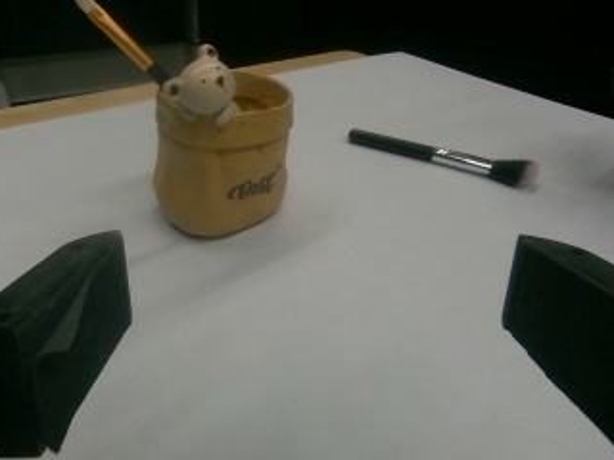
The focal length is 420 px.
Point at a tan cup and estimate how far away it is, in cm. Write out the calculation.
Position in the image: (219, 175)
Edge pixels: (158, 152), (285, 156)
Span in the image = sqrt((285 - 158)**2 + (156 - 152)**2) = 127 px
Physical span ~ 7.3 cm
Distance = focal length * physical span / span in the image = 420 * 7.3 / 127 = 24.1 cm
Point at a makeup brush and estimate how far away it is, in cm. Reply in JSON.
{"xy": [513, 173], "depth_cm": 32.4}
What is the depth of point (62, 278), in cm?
6.9
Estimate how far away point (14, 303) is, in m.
0.06
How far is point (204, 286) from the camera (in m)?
0.22
